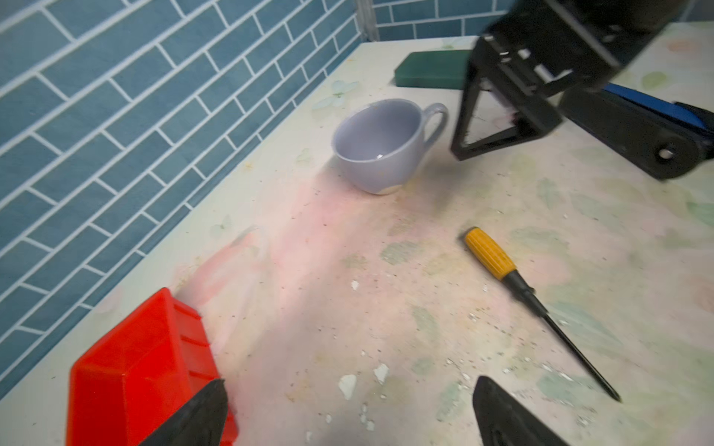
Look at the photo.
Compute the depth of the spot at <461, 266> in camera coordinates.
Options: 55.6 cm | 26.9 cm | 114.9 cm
26.9 cm
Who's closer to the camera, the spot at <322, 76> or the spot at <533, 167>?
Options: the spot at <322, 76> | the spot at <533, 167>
the spot at <533, 167>
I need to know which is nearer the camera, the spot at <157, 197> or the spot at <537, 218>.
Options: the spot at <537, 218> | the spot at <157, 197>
the spot at <537, 218>
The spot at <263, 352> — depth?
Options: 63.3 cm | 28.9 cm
28.9 cm
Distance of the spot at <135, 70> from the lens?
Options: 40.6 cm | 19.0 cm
40.6 cm
